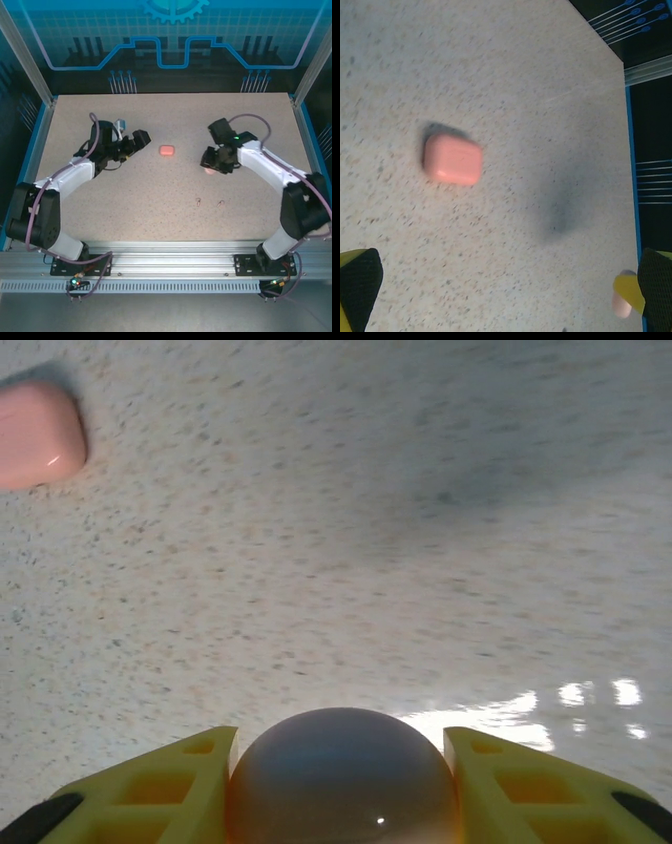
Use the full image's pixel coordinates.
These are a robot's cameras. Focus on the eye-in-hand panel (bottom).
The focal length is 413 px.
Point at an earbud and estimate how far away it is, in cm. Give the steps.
Location: (40, 436)
Opposite edges: (43, 381), (43, 481)
Span in pixels = 481 − 381 = 100 px
Actual span ≈ 4.5 cm
Distance = focal length × actual span ÷ span in pixels = 413 × 4.5 ÷ 100 = 18.6 cm
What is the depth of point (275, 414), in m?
0.18
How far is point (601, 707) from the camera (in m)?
0.17
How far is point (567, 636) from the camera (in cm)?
16.4
